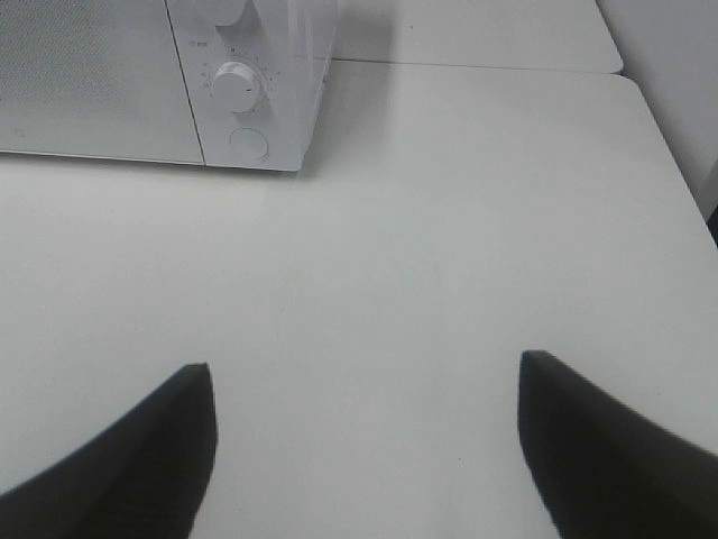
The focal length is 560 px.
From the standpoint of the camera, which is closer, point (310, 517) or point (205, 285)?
point (310, 517)

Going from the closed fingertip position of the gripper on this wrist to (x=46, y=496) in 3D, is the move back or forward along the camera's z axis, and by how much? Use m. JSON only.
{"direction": "back", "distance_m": 0.048}

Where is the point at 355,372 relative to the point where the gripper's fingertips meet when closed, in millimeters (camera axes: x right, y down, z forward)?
(-3, 58, 283)

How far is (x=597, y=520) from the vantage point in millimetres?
86

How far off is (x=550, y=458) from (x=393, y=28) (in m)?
0.746

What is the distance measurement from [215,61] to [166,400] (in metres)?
0.406

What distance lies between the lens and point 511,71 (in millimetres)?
693

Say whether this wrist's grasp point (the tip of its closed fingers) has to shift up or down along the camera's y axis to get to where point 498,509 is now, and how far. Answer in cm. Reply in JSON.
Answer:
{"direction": "down", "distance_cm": 12.5}

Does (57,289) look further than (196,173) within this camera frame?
No

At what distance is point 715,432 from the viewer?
1.228 feet

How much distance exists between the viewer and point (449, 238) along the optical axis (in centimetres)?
49.6

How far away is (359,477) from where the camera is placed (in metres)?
0.351

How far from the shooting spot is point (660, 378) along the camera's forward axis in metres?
0.402

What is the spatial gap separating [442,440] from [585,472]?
293 mm

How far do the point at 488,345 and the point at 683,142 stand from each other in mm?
357

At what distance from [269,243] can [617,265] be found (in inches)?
11.71

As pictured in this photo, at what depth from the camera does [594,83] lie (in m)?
0.676

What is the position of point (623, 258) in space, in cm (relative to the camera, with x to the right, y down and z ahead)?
(22.5, 0.9, 48.2)

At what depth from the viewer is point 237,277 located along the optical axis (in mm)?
463

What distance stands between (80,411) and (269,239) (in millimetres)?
195

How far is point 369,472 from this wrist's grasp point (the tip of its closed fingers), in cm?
25.8

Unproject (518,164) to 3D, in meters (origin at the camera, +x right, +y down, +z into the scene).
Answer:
(0.162, -0.085, 0.570)

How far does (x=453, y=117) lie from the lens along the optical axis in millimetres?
626

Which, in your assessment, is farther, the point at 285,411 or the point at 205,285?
the point at 205,285

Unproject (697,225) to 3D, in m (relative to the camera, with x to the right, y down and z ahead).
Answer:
(0.306, -0.021, 0.512)

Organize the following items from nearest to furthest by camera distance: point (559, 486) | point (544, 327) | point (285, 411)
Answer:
point (559, 486)
point (285, 411)
point (544, 327)

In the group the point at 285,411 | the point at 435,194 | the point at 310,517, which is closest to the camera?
the point at 310,517
